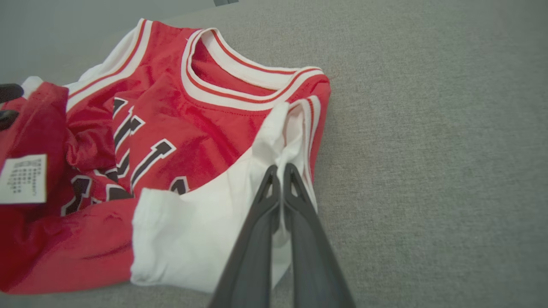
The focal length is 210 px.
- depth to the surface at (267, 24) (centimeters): 24
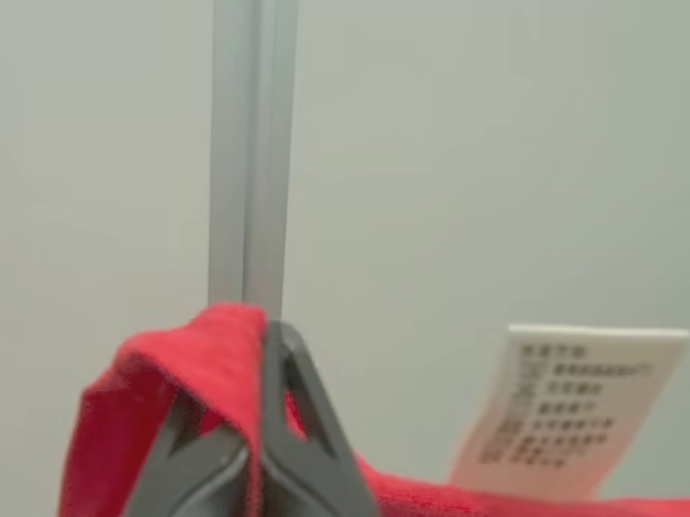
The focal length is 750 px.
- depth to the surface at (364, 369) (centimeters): 63
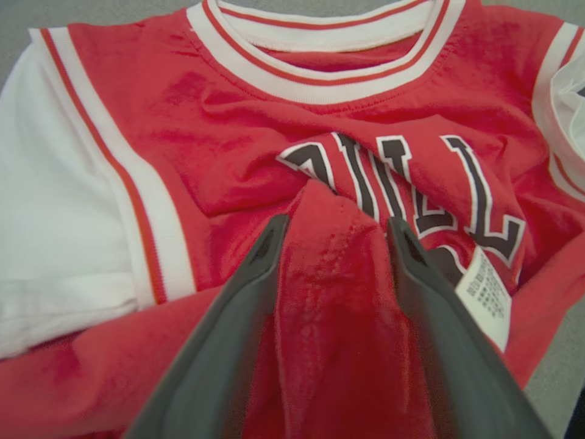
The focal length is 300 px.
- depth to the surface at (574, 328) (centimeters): 15
